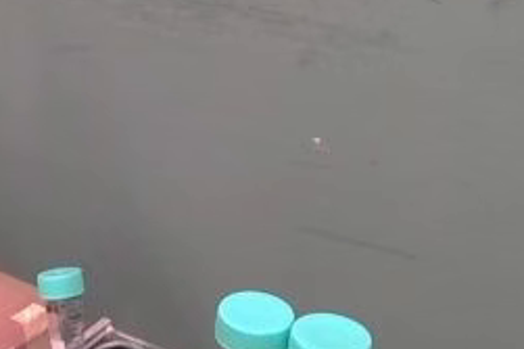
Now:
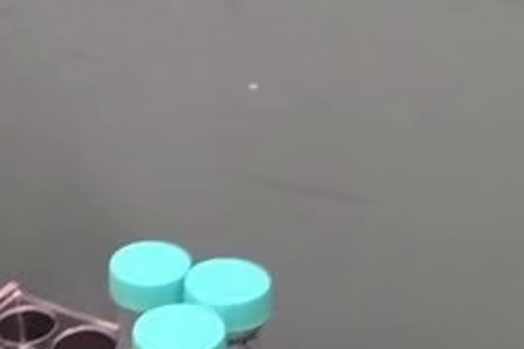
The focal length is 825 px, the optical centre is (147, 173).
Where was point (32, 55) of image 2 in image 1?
[99, 92]
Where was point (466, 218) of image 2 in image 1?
[518, 284]
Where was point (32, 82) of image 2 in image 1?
[96, 118]
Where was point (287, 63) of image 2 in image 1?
[352, 121]
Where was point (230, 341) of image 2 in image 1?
out of view
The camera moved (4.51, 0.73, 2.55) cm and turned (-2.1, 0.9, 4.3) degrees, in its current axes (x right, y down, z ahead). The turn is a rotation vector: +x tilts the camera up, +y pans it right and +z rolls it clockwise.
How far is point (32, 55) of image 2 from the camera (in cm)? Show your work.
Same point in image 1: (99, 92)
Lens distortion: small
Corrected for the turn = (99, 92) rotated by (2.1, -0.9, -4.3) degrees = (79, 66)
Shift in x = 79 - 32 = 47 px
Pixels from centre = 79 - 147 = -68 px
Depth = (focal length · move right - pixels from centre · move ahead) / shift = (825 · 4.51 - (-68) · 2.55) / 47 = (3720.75 - (-173.4)) / 47 = 3894.15 / 47 = 82.9 cm
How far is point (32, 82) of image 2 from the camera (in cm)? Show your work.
Same point in image 1: (96, 118)
Lens distortion: small
Corrected for the turn = (96, 118) rotated by (2.1, -0.9, -4.3) degrees = (78, 92)
Shift in x = 78 - 32 = 46 px
Pixels from centre = 78 - 147 = -69 px
Depth = (focal length · move right - pixels from centre · move ahead) / shift = (825 · 4.51 - (-69) · 2.55) / 46 = (3720.75 - (-175.95)) / 46 = 3896.7 / 46 = 84.7 cm
